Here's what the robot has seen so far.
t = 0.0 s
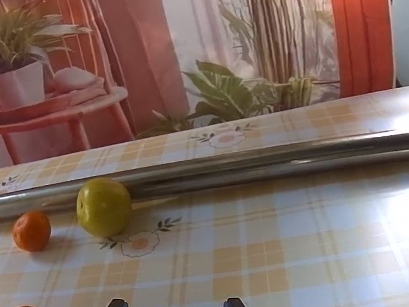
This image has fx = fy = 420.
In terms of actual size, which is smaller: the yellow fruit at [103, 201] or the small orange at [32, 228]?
the small orange

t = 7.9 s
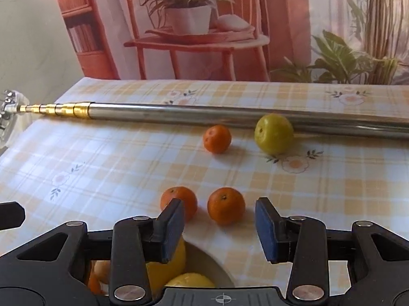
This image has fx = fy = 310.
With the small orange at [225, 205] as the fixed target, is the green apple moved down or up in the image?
down

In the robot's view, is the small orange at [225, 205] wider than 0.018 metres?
yes

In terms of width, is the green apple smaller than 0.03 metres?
no

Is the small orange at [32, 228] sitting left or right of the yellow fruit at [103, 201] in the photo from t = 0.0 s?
left

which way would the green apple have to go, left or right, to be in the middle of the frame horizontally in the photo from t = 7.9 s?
left

